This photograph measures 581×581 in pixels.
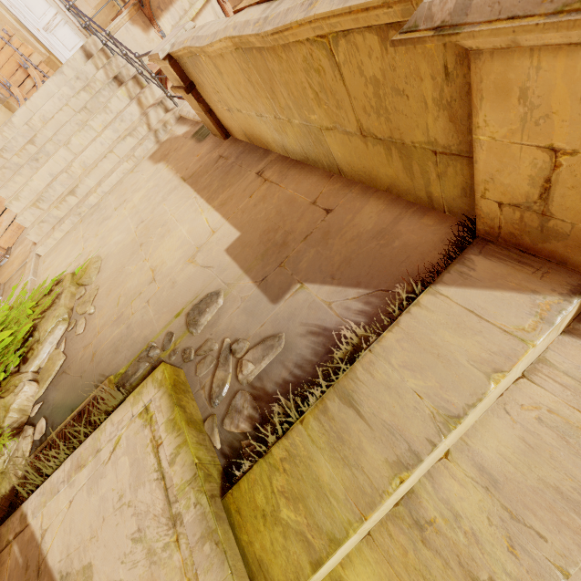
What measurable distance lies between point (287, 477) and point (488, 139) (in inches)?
62.9

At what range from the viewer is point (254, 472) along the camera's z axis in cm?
143

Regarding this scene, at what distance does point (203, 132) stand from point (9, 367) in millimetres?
4105

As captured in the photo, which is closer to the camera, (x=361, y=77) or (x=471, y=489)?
(x=471, y=489)

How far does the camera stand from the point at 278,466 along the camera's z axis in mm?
1391

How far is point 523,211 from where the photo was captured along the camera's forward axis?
1153 mm

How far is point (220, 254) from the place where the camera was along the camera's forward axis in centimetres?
275

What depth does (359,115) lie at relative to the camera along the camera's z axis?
1669 millimetres

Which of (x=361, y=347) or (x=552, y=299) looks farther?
(x=361, y=347)

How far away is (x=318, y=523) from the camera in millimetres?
1198

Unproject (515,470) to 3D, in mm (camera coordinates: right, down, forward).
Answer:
(906, 722, 1173)

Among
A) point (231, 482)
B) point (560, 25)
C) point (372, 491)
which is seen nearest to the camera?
point (560, 25)

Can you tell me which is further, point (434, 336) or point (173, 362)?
point (173, 362)

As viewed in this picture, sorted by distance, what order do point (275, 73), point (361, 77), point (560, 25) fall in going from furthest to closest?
point (275, 73) → point (361, 77) → point (560, 25)

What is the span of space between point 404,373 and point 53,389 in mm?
3500

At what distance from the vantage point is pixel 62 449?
2207 millimetres

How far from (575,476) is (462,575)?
22.1 inches

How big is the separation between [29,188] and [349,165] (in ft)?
24.4

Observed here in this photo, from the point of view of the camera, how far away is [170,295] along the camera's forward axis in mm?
2819

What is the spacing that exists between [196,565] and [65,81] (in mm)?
9924

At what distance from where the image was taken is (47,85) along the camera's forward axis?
22.8 ft

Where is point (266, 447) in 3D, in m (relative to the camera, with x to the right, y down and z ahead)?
(-0.13, 0.86, 1.59)

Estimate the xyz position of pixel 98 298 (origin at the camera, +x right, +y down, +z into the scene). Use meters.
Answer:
(-2.35, 0.10, 3.57)
